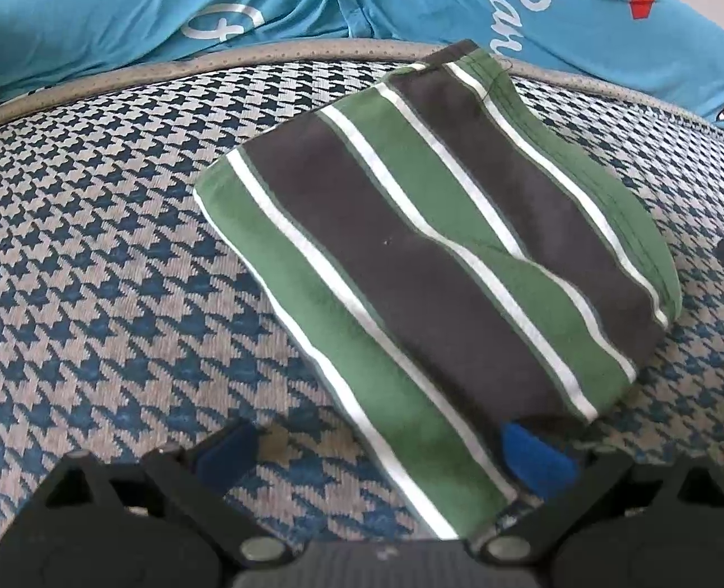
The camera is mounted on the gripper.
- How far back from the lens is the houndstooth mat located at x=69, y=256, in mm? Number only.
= 196
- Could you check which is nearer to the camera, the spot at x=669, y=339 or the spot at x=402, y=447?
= spot at x=402, y=447
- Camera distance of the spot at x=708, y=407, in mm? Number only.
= 173
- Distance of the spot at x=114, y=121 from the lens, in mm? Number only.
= 276
